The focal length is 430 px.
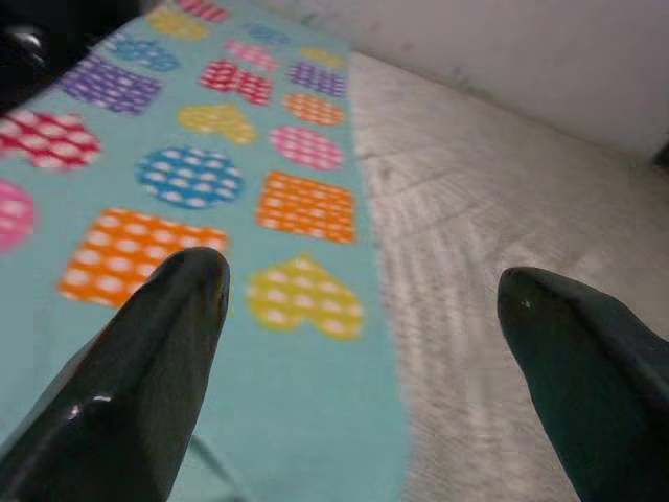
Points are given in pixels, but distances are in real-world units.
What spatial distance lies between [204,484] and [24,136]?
0.46m

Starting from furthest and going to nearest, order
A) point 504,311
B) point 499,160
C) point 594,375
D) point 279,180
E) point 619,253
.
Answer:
1. point 499,160
2. point 619,253
3. point 279,180
4. point 504,311
5. point 594,375

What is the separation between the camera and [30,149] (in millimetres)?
491

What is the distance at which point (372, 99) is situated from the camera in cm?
102.4

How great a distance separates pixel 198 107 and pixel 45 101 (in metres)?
0.21

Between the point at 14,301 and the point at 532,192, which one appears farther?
the point at 532,192

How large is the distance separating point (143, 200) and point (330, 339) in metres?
0.27

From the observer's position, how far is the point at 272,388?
0.37 metres

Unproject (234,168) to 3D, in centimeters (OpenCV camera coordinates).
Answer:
(-15.0, -11.6, 60.7)

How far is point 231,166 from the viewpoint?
1.989ft

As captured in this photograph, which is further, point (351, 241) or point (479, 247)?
point (479, 247)

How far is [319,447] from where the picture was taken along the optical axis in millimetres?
344

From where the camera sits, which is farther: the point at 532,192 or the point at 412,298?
the point at 532,192

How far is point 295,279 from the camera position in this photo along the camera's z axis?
48.4cm

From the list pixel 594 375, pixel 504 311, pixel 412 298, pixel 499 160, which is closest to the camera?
pixel 594 375

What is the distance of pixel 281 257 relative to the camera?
503mm

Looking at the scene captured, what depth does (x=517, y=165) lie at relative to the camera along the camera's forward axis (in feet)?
3.42

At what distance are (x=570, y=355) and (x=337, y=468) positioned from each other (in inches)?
12.09

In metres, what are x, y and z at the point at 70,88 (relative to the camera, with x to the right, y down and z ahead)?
(-0.385, -0.232, 0.605)

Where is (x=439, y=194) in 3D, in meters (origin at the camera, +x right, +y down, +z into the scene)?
(0.184, -0.102, 0.778)

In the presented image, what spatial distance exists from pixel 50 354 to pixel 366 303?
306 millimetres

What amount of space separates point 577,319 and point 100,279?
1.366 ft

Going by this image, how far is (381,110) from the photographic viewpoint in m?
0.99
